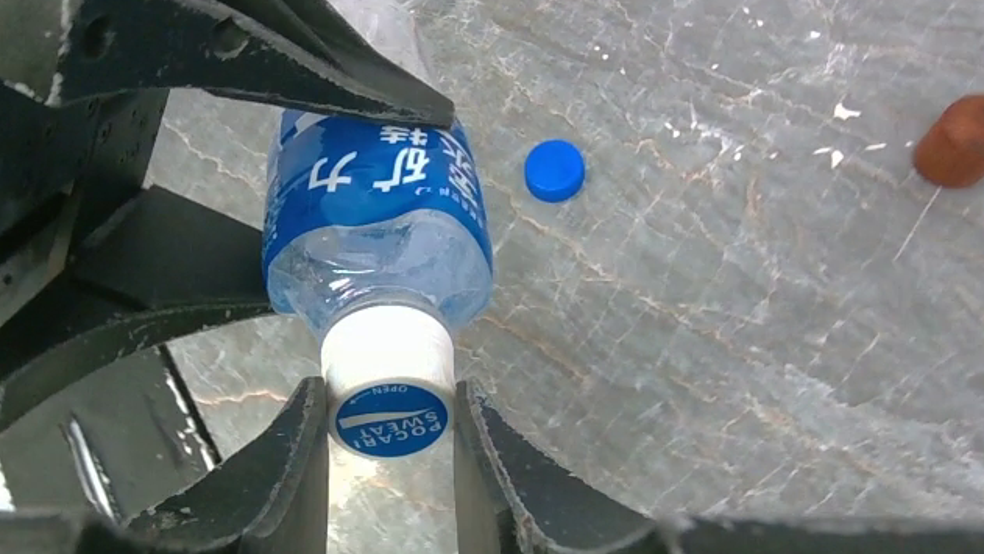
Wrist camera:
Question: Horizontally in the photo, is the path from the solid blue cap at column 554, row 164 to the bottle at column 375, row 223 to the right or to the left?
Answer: Left.

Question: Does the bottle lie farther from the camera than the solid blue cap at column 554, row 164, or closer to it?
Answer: Closer.

